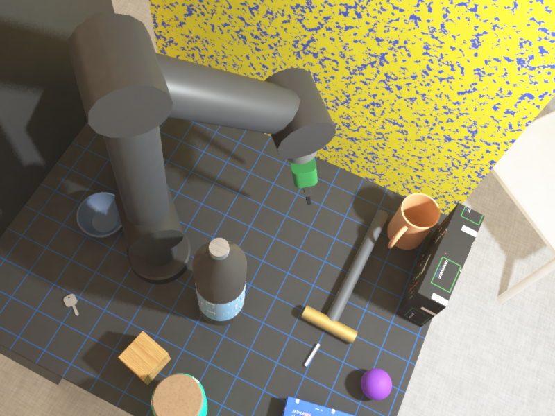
> Compute the depth of the cube at (145, 358) in camera coordinates.
about 3 feet
> distance from camera to the hammer at (347, 286)?
about 4 feet
> how far away is the ball at (376, 384) from the camera in this shot
about 3 feet
> Guess how far the mug at (416, 215) is from the lens.
about 4 feet
> what is distance of point (87, 218) to the camera
about 4 feet
> Any idea how far the mug at (416, 215) is from the cube at (145, 358)?
about 2 feet
